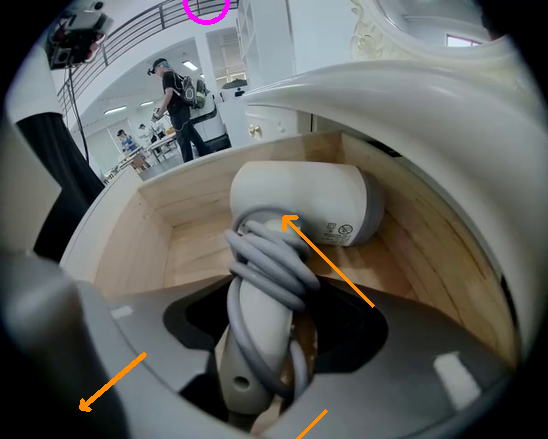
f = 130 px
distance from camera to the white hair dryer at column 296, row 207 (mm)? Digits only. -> 97
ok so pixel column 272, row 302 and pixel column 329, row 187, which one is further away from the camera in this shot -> pixel column 329, row 187
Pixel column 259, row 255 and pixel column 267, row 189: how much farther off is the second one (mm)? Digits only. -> 29
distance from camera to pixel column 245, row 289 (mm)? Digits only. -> 64
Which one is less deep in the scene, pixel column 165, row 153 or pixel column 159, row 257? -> pixel column 159, row 257
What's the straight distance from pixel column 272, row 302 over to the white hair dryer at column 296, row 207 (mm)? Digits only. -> 66
